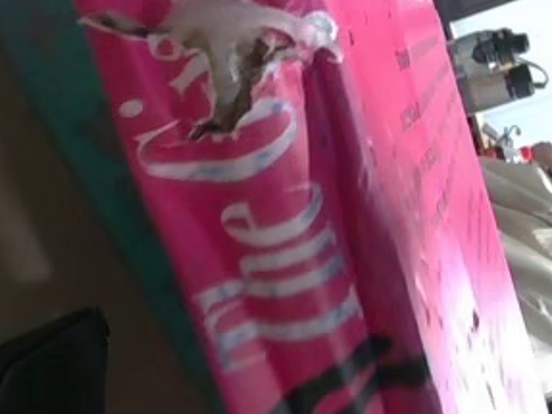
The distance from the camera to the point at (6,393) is 7.7 centimeters.
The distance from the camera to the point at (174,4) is 7.2 centimeters.
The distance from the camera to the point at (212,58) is 7.1 centimeters.
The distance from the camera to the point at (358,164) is 7.7 centimeters.
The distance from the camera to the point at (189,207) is 7.5 centimeters.
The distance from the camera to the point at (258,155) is 7.2 centimeters.
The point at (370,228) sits 8.0 centimeters from the camera.
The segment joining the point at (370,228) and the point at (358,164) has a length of 0.7 centimeters.
